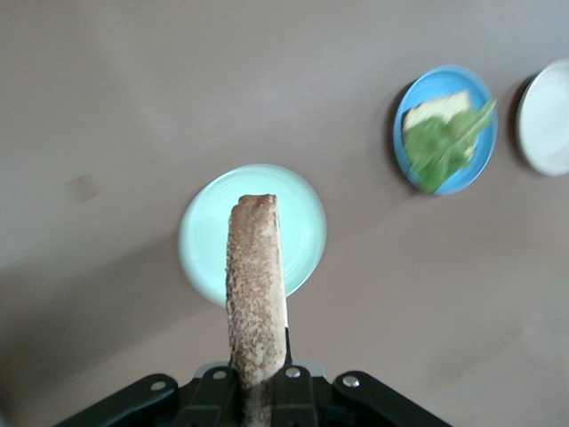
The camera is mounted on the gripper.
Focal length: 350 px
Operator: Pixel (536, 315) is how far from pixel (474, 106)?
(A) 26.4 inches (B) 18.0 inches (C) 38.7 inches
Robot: B
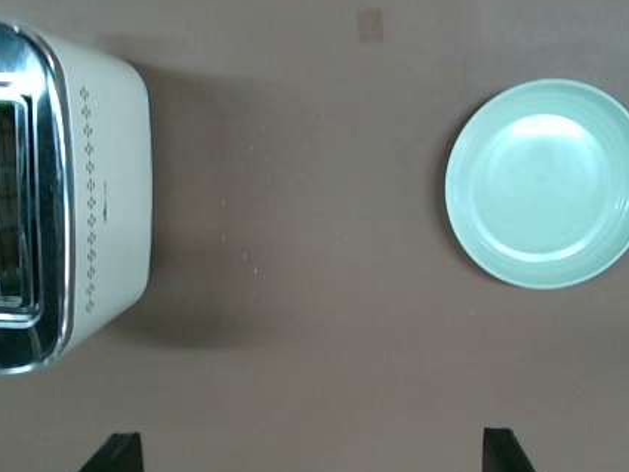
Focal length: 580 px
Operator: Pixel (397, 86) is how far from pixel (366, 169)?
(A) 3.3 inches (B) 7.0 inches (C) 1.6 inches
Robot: A
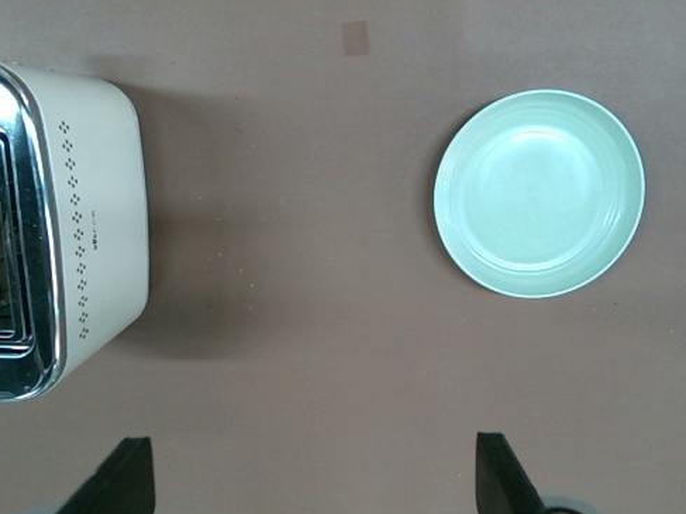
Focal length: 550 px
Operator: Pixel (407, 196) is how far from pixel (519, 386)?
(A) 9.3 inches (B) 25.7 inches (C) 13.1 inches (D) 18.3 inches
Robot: A
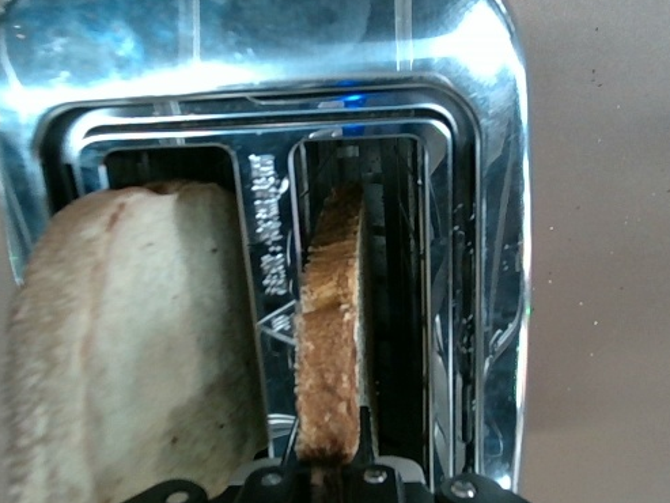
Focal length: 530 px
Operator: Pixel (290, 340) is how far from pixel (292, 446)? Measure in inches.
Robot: 1.3 inches.
